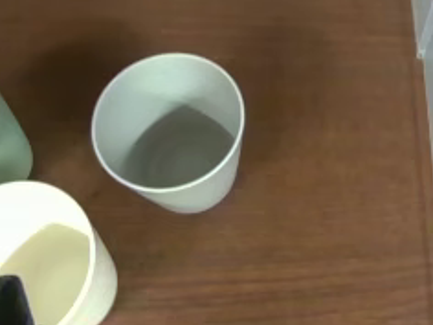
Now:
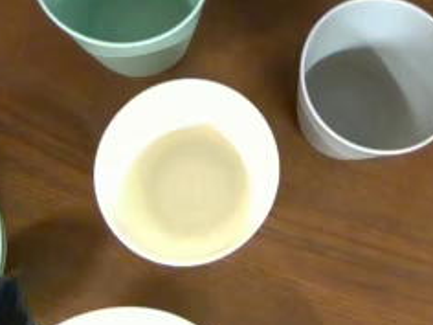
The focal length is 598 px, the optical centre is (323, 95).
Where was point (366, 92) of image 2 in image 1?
[204, 146]
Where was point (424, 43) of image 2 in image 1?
[210, 81]
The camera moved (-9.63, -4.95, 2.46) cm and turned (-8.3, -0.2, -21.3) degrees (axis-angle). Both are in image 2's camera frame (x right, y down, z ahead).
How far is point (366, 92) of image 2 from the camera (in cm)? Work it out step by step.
Same point in image 1: (204, 146)
Lens distortion: small
With the camera's turn undone = (204, 146) rotated by (8.3, 0.2, 21.3) degrees = (211, 15)
Parallax in x = 211 - 366 = -155 px
Pixels from centre = 211 - 323 = -112 px
Depth = (focal length × move right - pixels from centre × move ahead) / parallax = (598 × (-9.63) - (-112) × 2.46) / (-155) = (-5758.74 - (-275.52)) / (-155) = -5483.22 / (-155) = 35.4 cm
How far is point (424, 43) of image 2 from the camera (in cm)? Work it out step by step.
Same point in image 1: (210, 81)
Lens distortion: small
With the camera's turn undone = (210, 81) rotated by (8.3, 0.2, 21.3) degrees = (239, -45)
Parallax in x = 239 - 424 = -185 px
Pixels from centre = 239 - 323 = -84 px
Depth = (focal length × move right - pixels from centre × move ahead) / parallax = (598 × (-9.63) - (-84) × 2.46) / (-185) = (-5758.74 - (-206.64)) / (-185) = -5552.1 / (-185) = 30.0 cm
